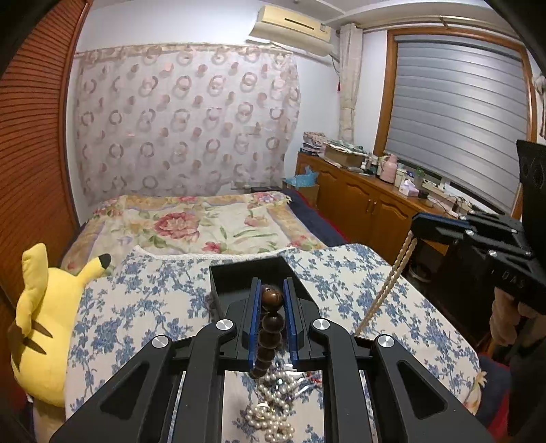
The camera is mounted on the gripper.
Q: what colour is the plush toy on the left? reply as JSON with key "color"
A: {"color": "yellow"}
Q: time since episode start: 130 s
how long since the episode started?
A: It's been 130 s since the episode started.
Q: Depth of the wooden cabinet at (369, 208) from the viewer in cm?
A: It's roughly 150.7 centimetres from the lens.
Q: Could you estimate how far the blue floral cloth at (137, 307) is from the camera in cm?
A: I'd estimate 27.8 centimetres.
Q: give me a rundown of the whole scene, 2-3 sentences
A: A bedroom with a table in front, covered in a floral cloth and holding an open box and some beaded strands. Behind it is a bed with a flowered cover, with a wooden cabinet along the window side. A plush toy sits at the left and a hand holds a dark device at the right edge.
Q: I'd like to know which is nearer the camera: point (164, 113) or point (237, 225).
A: Point (237, 225) is nearer.
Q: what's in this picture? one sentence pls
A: It shows a bedroom with beads and a box on a cloth-covered table in front of a bed.
